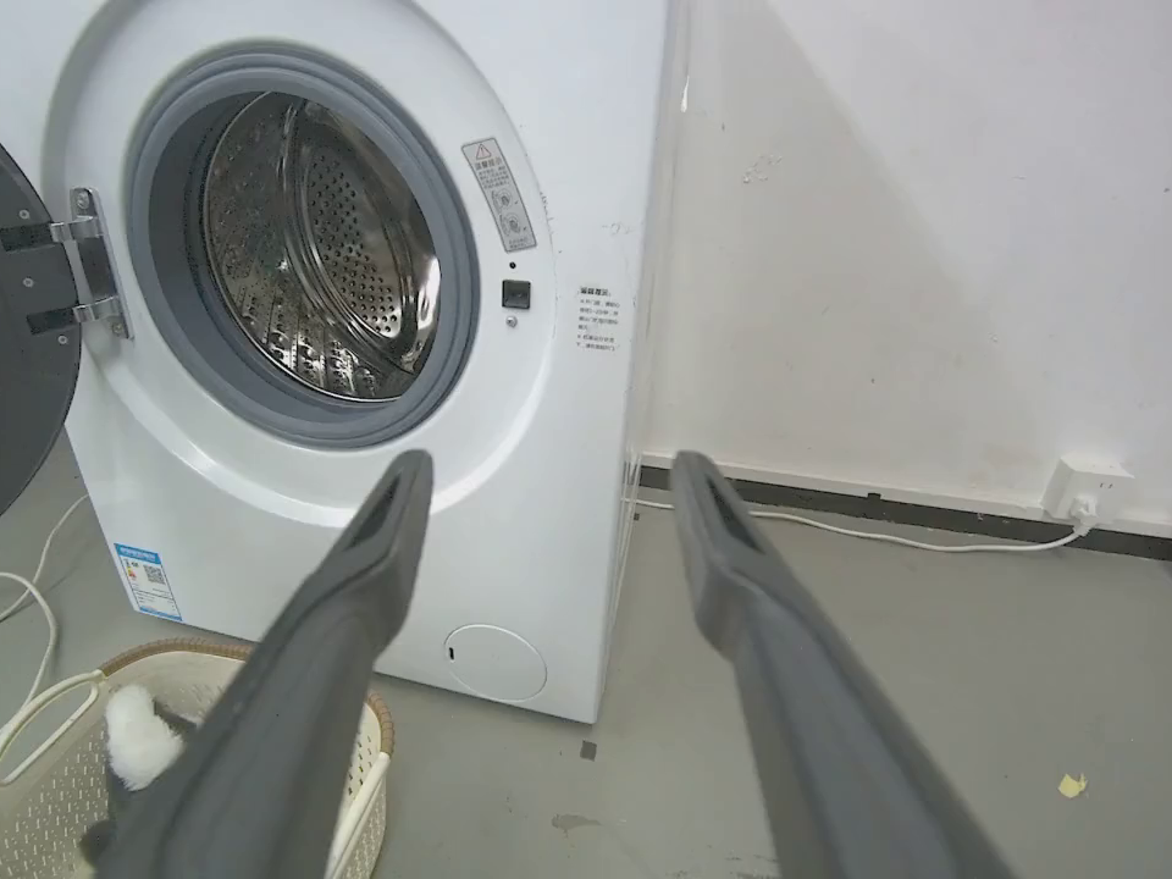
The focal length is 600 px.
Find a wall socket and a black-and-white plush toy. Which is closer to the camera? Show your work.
Wall socket: pixel (1089, 477), depth ≈ 88.9 cm
Black-and-white plush toy: pixel (150, 730), depth ≈ 49.5 cm
Depths: 49.5 < 88.9
Answer: black-and-white plush toy
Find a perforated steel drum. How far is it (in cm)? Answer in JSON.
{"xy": [313, 221], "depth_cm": 75.8}
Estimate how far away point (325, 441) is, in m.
0.580
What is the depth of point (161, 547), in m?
0.689
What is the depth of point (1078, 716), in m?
0.685
